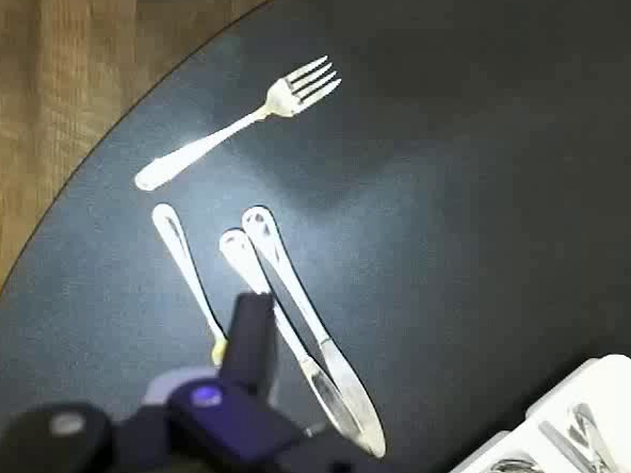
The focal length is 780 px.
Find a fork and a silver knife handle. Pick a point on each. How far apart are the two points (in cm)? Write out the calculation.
Fork: pixel (296, 92), depth ~ 58.1 cm
Silver knife handle: pixel (259, 222), depth ~ 59.5 cm
Difference in the image plane ~ 10.1 cm
Depth difference = 59.5 - 58.1 = 1.4 cm
Distance = sqrt(difference in the image plane**2 + depth difference**2) = sqrt(10.1**2 + 1.4**2) = 10.2 cm
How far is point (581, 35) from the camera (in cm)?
58.8
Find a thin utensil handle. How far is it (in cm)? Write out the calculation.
Location: (164, 214)
Edges: (159, 203), (210, 330)
Apparent size = sqrt((210 - 159)**2 + (330 - 203)**2) = 137 px
True size ~ 10.4 cm
Depth = focal length * true size / apparent size = 780 * 10.4 / 137 = 59.2 cm
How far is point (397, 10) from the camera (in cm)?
57.6
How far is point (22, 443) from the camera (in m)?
0.10
